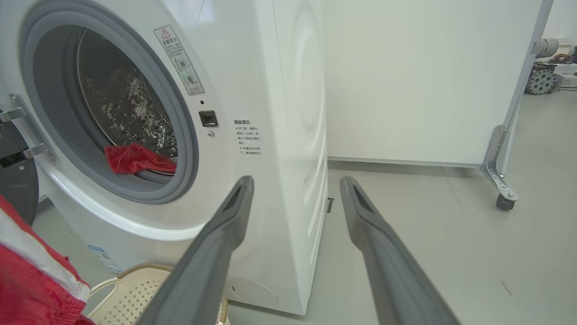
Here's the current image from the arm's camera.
I want the one farther from the camera, pixel x=256, y=95 or pixel x=98, y=61. -> pixel x=98, y=61
How far from the camera would you say pixel x=293, y=198 is? -> around 361 millimeters
I'd like the distance from the camera to pixel x=211, y=58. -> around 242 millimeters
In terms of depth, which comes first from the camera: pixel x=268, y=108 or pixel x=455, y=257? -> pixel x=268, y=108
how far away is pixel x=301, y=234 from the camera in this shot -> around 431 millimeters
